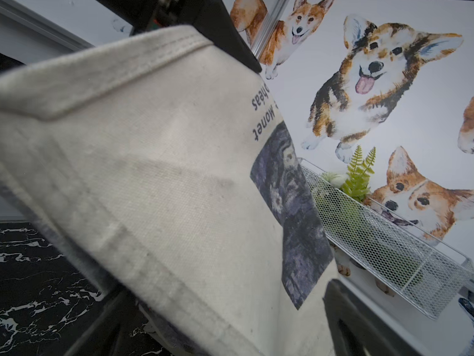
Sideways, where's the canvas bag at pixel [131, 139] compared to the fingertips (mm)?
left: 41
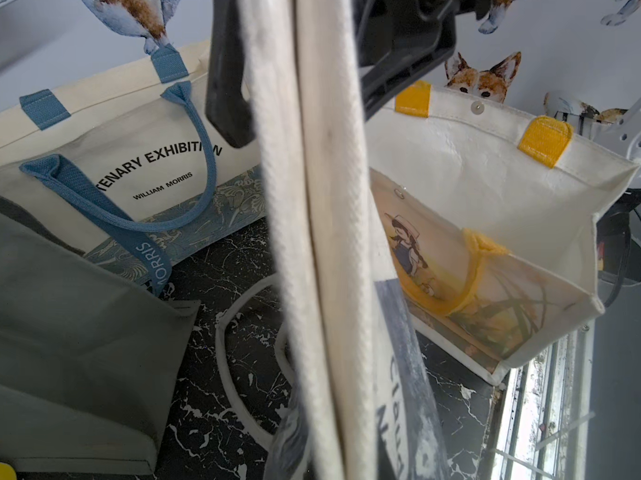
Sideways, where's the canvas bag at pixel [129, 136] compared to the fingertips (mm)?
left: 264
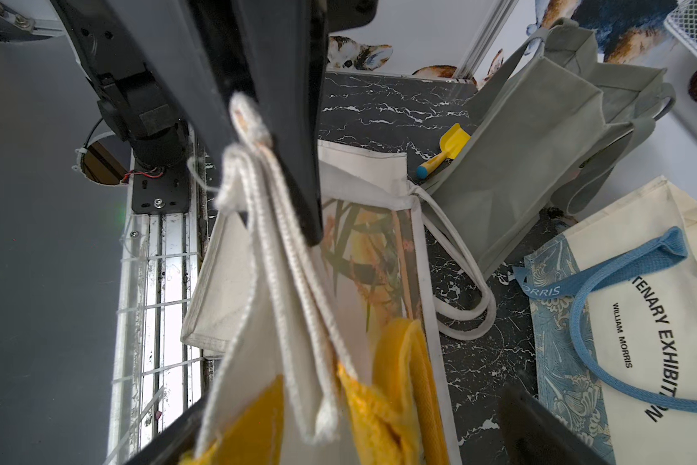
Sideways, where's the canvas bag at pixel [207, 315] compared to the fingertips (mm)?
left: 204
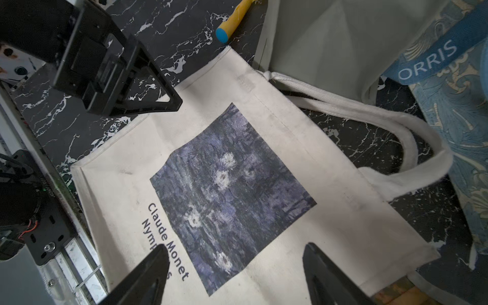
Sideways, where's the yellow handle at pixel [226, 29] compared to the fingertips (mm)?
left: 22
